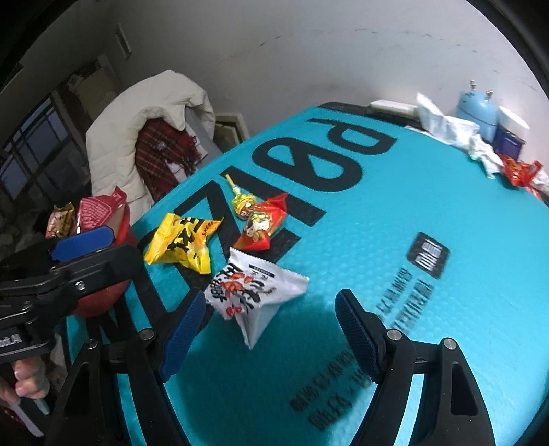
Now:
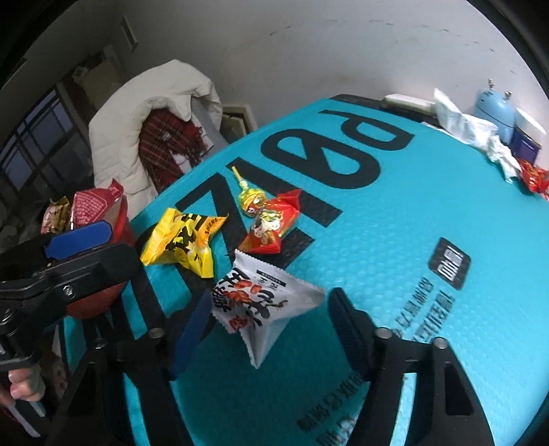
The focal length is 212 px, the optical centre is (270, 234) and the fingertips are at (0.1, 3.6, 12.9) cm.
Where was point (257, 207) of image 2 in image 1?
[249, 211]
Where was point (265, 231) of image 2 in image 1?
[256, 230]
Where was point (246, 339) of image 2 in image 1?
[240, 322]
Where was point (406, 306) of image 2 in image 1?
[386, 294]
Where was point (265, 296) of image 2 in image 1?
[256, 285]
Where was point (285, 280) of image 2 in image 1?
[274, 272]
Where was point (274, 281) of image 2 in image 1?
[264, 273]
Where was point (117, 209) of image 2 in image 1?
[121, 214]
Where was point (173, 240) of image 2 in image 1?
[174, 241]
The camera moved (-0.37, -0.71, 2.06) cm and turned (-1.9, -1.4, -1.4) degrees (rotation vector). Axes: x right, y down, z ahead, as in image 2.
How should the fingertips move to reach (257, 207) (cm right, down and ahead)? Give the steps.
Match in image 1: (249, 211)
Lens distortion: small
Without the rotation = (249, 211) rotated by (1.9, 1.4, 1.4) degrees = (255, 203)
Shift in y = 203 - 207 = -4 px, too small to triangulate
Depth by eye ≈ 19.1 cm
Right of the camera = (x - centre x) · depth / focal length = (257 - 270) · 19.1 / 212 = -1.2 cm
Down from the camera = (y - centre y) · depth / focal length = (207 - 234) · 19.1 / 212 = -2.4 cm
From the fingertips = (right, down, depth) - fingertips = (-1.2, -2.4, 19.1) - (0.1, 3.6, 12.9) = (-1.3, -6.0, 6.2) cm
Would closing now pinch that exact spot? no
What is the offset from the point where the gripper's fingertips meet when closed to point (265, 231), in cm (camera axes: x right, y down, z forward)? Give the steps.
Match in image 1: (256, 230)
Lens distortion: small
Without the rotation = (256, 230) rotated by (1.9, 1.4, 1.4) degrees = (261, 223)
Shift in y = 223 - 231 = -8 px, too small to triangulate
Depth by eye ≈ 15.5 cm
Right of the camera = (x - centre x) · depth / focal length = (265 - 270) · 15.5 / 212 = -0.4 cm
Down from the camera = (y - centre y) · depth / focal length = (231 - 234) · 15.5 / 212 = -0.2 cm
From the fingertips = (right, down, depth) - fingertips = (-0.4, -0.2, 15.5) - (0.1, 3.6, 12.9) = (-0.5, -3.8, 2.6) cm
Would closing now pinch that exact spot? no
